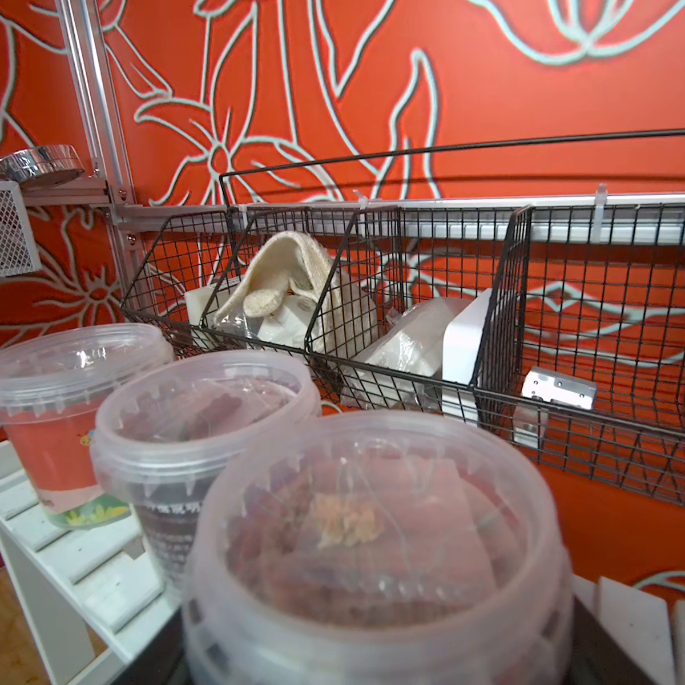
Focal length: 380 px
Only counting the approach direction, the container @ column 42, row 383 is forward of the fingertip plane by 60 millimeters.
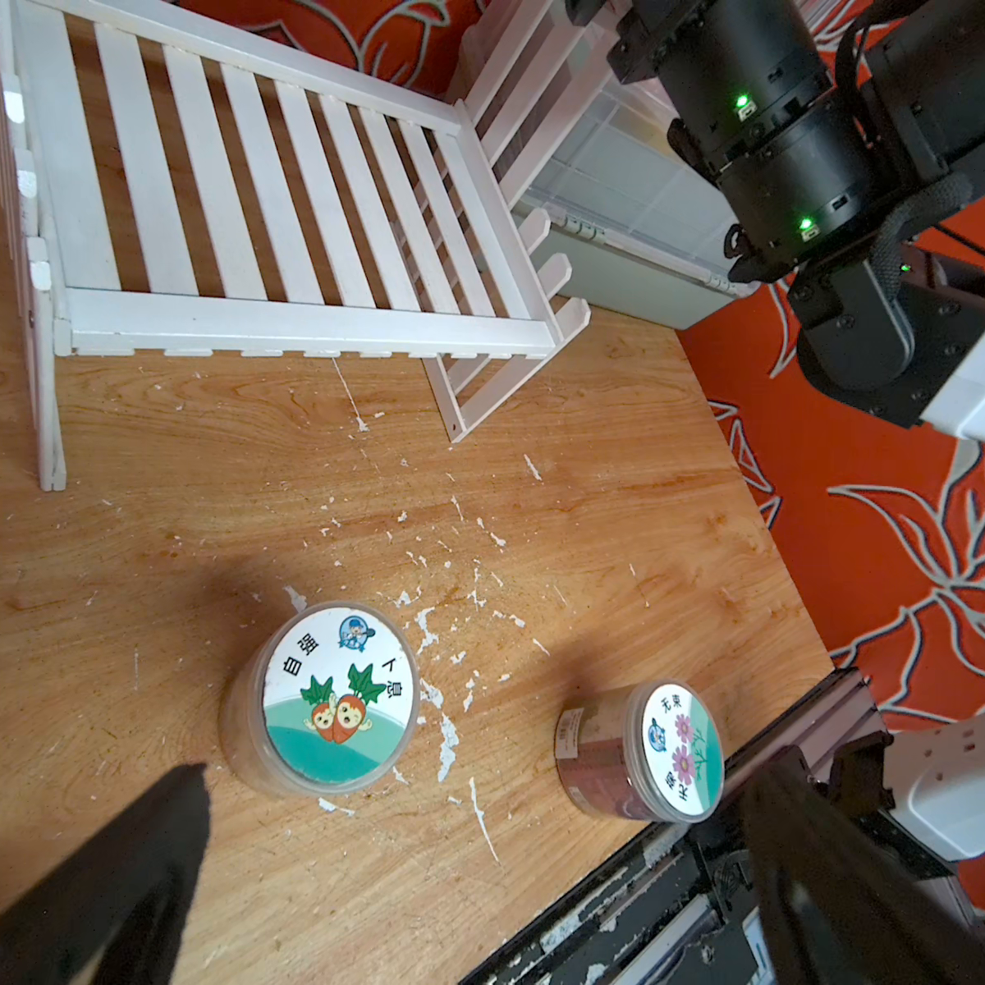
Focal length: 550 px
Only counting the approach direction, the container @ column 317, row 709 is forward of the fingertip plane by 121 millimeters.
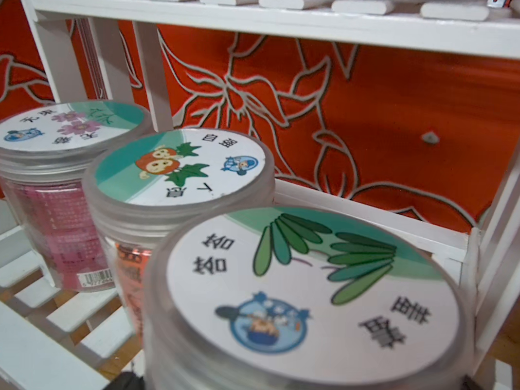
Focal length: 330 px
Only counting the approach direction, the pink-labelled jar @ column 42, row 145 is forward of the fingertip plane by 93 millimeters.
